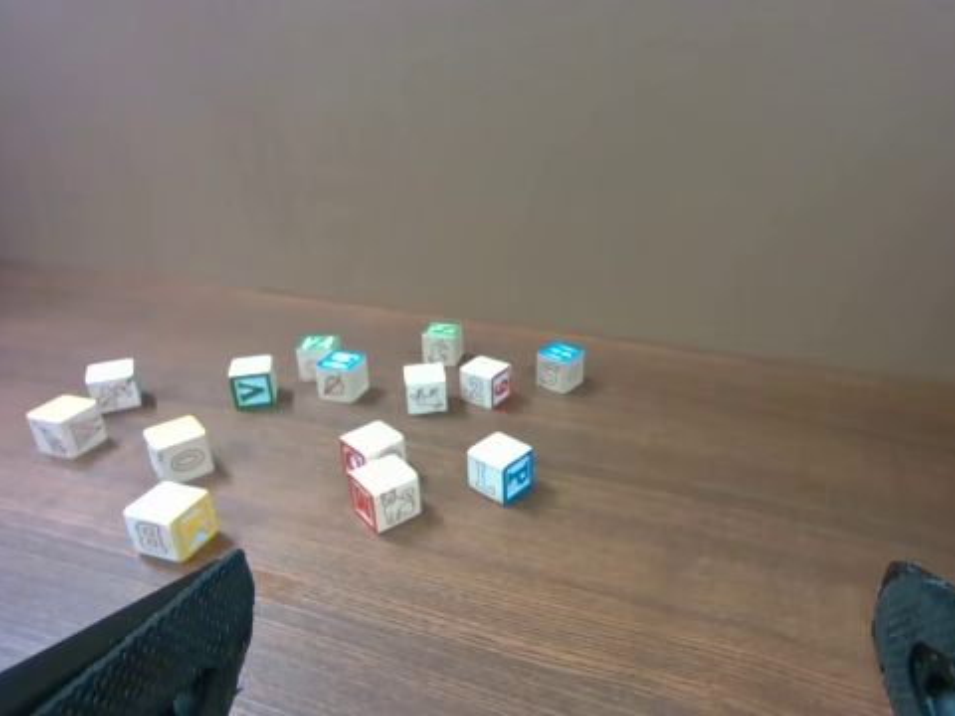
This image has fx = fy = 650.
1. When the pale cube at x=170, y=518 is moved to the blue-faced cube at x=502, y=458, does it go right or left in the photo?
right
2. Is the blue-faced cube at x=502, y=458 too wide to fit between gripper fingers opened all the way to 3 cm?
yep
